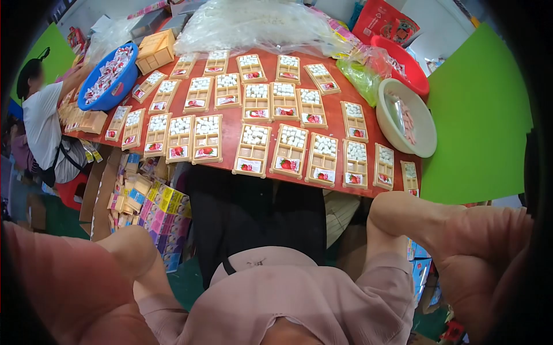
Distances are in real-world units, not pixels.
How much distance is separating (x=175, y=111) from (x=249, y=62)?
0.950ft

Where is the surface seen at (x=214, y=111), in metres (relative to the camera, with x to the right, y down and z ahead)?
(-0.156, -0.175, 0.461)

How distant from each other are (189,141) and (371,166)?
52.1 centimetres

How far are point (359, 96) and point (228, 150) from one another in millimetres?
471

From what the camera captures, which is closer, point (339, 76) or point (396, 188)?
point (396, 188)

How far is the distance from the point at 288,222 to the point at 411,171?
1.495 ft

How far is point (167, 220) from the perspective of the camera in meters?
0.518

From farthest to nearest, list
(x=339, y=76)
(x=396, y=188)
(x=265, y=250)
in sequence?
1. (x=339, y=76)
2. (x=396, y=188)
3. (x=265, y=250)

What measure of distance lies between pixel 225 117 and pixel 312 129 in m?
0.243

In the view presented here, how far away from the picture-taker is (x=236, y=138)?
0.447 metres

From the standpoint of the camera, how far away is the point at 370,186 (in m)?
0.452

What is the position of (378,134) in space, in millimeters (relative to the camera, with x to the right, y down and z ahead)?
(355, -130, 489)

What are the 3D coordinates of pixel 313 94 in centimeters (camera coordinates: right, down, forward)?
(13.4, -24.1, 48.8)

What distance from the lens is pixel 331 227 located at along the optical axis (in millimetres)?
1022

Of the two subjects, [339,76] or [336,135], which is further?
[339,76]

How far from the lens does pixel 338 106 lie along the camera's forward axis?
502 mm

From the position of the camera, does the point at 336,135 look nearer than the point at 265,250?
No

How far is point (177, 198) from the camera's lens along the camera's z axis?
55.0 centimetres

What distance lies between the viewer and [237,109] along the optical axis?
0.463 m

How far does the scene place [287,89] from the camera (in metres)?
0.484

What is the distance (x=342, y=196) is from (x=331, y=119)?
654 millimetres

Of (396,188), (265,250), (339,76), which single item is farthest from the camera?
(339,76)

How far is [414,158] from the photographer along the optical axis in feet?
1.532
